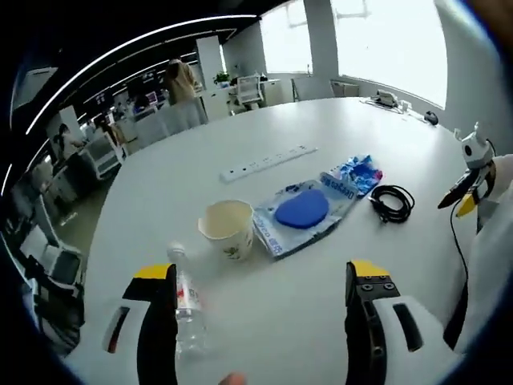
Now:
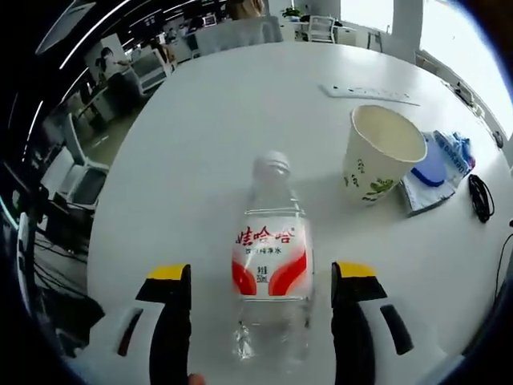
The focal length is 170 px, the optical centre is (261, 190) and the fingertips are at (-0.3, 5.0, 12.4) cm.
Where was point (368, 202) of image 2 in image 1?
[235, 259]
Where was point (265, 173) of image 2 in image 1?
[172, 256]
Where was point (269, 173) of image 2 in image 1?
[174, 255]
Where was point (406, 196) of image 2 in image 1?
[267, 247]
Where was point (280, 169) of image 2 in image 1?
[179, 253]
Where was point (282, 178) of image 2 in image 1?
[180, 257]
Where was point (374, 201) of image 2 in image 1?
[240, 258]
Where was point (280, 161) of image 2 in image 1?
[179, 248]
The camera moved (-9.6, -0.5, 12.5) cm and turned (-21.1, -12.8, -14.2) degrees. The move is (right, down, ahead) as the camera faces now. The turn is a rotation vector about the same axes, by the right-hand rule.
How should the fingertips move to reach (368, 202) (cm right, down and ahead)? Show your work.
In image 1: (235, 259)
Lens distortion: too large to triangulate
Depth: about 14.0 cm
Right of the camera: about 10.3 cm
Down from the camera: about 1.2 cm
From the fingertips = (right, down, depth) - fingertips = (10.3, 1.2, 14.0) - (-0.3, 5.0, 12.4) = (10.6, -3.8, 1.6) cm
Between the fingers? no
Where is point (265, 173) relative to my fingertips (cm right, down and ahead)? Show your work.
In image 1: (172, 256)
Lens distortion: too large to triangulate
Depth: about 13.1 cm
Right of the camera = (x - centre x) * depth / focal length = (265 - 261) * 13.1 / 170 = 0.3 cm
Down from the camera = (y - centre y) * depth / focal length = (173 - 190) * 13.1 / 170 = -1.3 cm
From the fingertips = (right, down, depth) - fingertips = (0.3, -1.3, 13.1) - (-0.3, 5.0, 12.4) = (0.6, -6.3, 0.7) cm
Between the fingers? no
